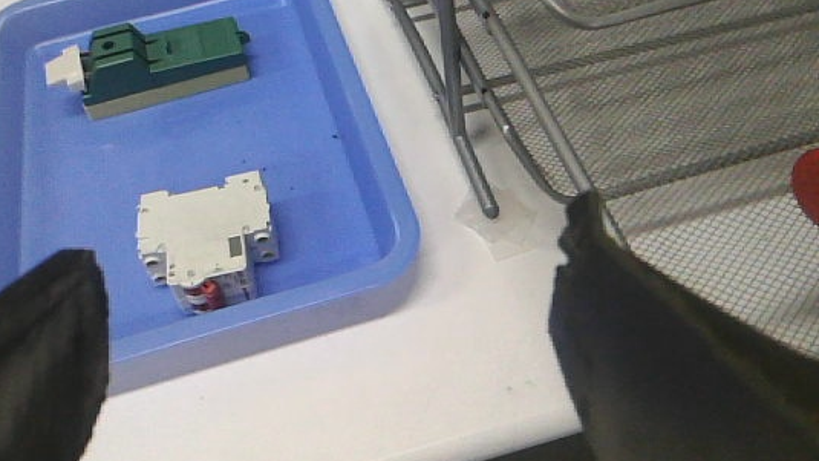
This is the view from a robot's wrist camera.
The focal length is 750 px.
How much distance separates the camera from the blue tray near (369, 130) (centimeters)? 47.0
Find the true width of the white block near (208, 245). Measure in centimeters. 7.5
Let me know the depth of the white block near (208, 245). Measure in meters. 0.416
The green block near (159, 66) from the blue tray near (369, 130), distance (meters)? 0.160
